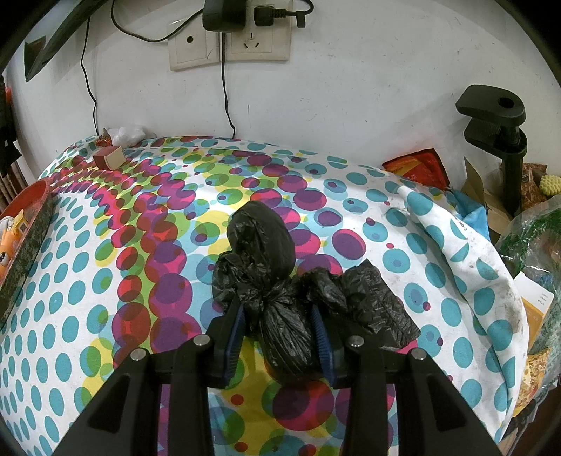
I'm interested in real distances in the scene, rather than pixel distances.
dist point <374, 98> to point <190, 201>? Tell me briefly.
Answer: Roughly 225 millimeters in a straight line.
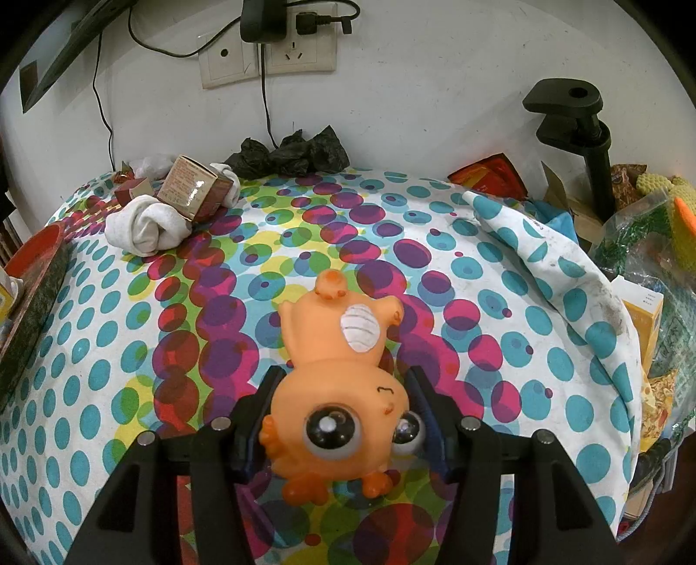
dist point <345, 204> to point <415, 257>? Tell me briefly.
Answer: Roughly 85 millimeters in a straight line.
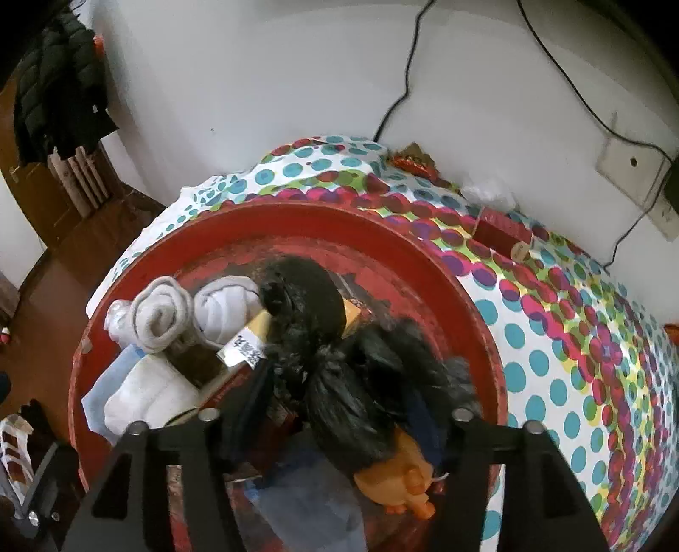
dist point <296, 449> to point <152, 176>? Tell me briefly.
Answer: Roughly 1463 millimeters in a straight line.
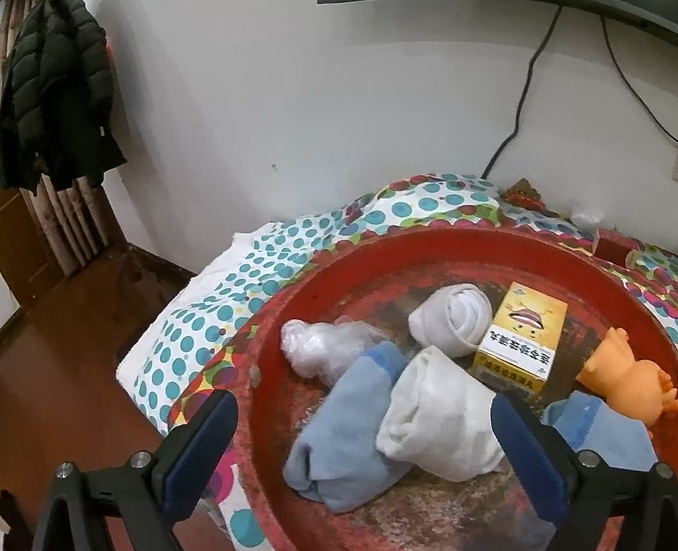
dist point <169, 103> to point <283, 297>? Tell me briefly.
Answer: Roughly 886 millimeters in a straight line.
